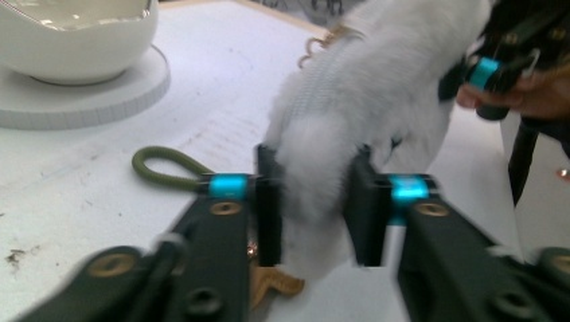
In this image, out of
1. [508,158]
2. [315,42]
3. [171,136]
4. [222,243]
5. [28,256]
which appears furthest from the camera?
[315,42]

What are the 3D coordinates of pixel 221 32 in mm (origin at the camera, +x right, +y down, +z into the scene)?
(-95, -191, 432)

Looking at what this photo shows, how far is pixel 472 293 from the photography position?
4.9 centimetres

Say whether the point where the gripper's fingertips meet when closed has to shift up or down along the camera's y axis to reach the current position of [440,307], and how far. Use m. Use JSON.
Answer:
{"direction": "down", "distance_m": 0.021}

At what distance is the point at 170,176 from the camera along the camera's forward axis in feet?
0.643

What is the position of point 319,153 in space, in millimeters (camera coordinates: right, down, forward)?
(11, -2, 95)

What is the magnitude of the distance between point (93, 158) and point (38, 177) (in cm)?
3.2

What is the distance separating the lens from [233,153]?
23.7 centimetres

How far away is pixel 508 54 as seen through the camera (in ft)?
0.644

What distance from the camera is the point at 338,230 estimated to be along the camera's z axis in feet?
0.350

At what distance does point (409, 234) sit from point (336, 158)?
0.108ft

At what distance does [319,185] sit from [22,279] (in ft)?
0.489

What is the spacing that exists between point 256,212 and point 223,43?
37.0cm

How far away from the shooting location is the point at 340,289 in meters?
0.170

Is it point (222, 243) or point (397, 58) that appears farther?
point (397, 58)

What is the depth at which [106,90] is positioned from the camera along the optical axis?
239 mm

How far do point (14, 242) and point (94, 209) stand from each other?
37mm

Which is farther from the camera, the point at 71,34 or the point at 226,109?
the point at 226,109

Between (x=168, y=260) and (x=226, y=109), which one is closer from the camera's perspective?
(x=168, y=260)

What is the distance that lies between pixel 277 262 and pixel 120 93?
21.9cm

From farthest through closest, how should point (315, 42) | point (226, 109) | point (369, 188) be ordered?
point (315, 42)
point (226, 109)
point (369, 188)

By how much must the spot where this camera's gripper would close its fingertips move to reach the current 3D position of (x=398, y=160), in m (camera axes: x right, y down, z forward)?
(0.045, -0.008, 0.028)

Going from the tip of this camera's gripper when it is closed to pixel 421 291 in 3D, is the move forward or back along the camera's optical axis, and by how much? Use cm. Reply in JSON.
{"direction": "back", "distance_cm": 4.3}

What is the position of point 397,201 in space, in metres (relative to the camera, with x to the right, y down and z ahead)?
(0.032, 0.012, 0.082)

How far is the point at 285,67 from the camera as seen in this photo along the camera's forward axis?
389mm

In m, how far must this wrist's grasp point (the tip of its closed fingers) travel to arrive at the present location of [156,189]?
0.124

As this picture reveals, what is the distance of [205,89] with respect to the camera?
30.2cm
